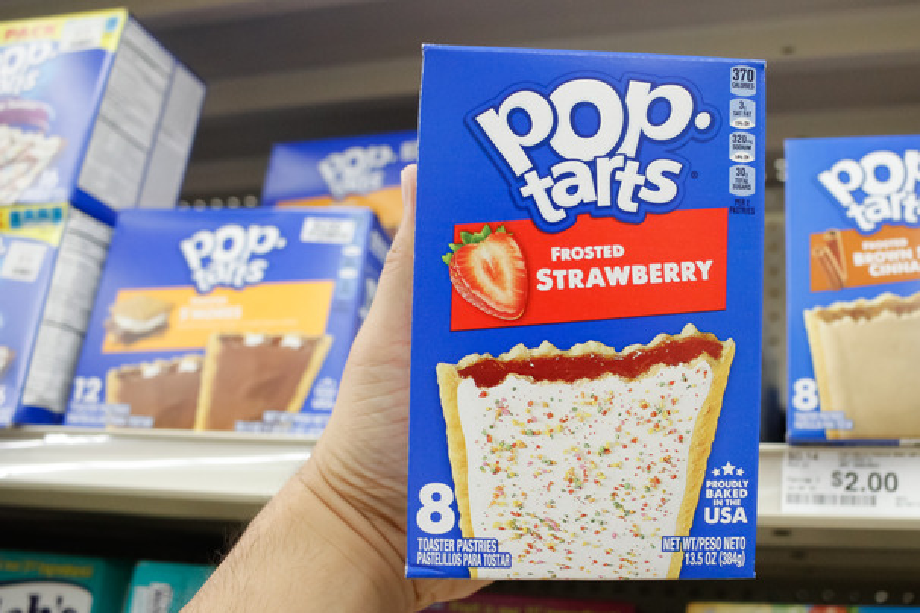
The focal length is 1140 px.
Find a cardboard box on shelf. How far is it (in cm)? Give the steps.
Position in the image: (226, 317)
Endpoints: (78, 378), (384, 254)
Span in the image = √((384 − 78)² + (378 − 254)²) = 330 px
Actual span ≈ 22.3 cm
Depth = focal length × actual span ÷ span in the image = 1140 × 22.3 ÷ 330 = 77.0 cm
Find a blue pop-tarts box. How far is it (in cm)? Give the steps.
Position in the image: (585, 314)
Endpoints: (576, 574), (594, 55)
Span in the image = √((594 − 576)² + (574 − 55)²) = 519 px
Actual span ≈ 21.9 cm
Depth = focal length × actual span ÷ span in the image = 1140 × 21.9 ÷ 519 = 48.1 cm
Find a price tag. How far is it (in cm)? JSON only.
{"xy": [861, 484], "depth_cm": 63.5}
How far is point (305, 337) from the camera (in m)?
0.755
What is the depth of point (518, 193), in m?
0.482
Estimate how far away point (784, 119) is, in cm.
98.7
